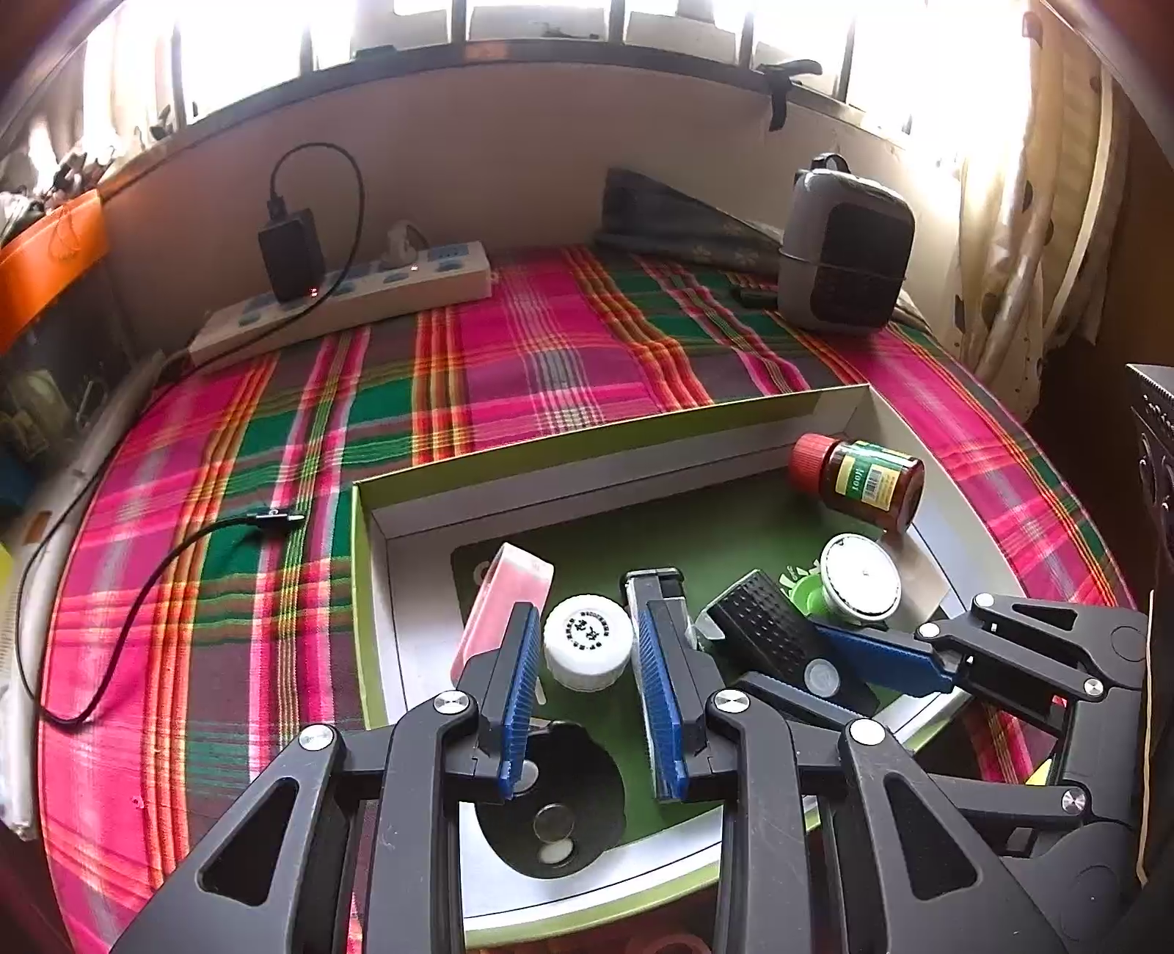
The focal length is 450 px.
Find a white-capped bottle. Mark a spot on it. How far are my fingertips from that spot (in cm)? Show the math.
Where the fingertips would meet: pixel (585, 616), depth ~ 13.1 cm
White-capped bottle: pixel (589, 641), depth ~ 12.7 cm
Forward = object depth - fingertip depth = 12.7 - 13.1 = -0.4 cm
Right of the fingertips ~ 0.1 cm
Down from the fingertips ~ 0.6 cm
Straight-line distance = sqrt(forward**2 + right**2 + down**2) = sqrt((-0.4)**2 + 0.1**2 + 0.6**2) = 0.7 cm
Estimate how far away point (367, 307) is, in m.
0.28
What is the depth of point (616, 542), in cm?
17.2
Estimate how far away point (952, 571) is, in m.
0.16
